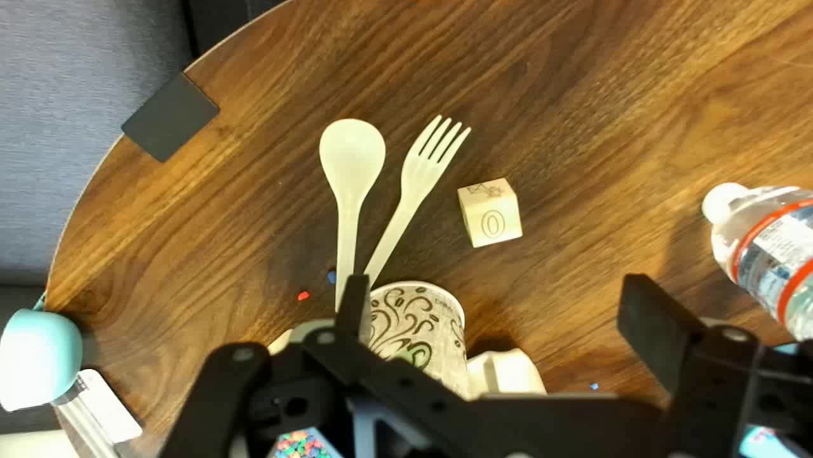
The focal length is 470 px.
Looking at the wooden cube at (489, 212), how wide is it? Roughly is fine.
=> My estimate is 3 centimetres.
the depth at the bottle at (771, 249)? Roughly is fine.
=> Somewhere near 23 centimetres.
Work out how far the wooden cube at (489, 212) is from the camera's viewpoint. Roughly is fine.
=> Close to 27 centimetres.
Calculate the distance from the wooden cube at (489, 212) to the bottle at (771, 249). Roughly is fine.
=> 14 centimetres or so.
